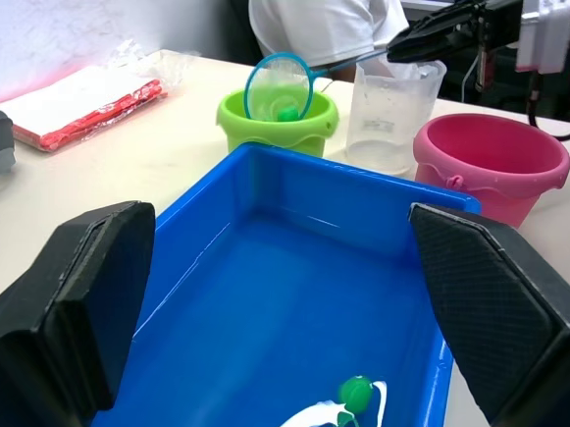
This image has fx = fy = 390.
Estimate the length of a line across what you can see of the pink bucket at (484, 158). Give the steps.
True size ≈ 10.3 cm
Endpoints: (422, 127), (547, 190)
Size in pixels = √((547 − 422)² + (190 − 127)²) = 140 px
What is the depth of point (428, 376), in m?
0.176
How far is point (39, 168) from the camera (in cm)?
48.1
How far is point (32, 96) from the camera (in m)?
0.585
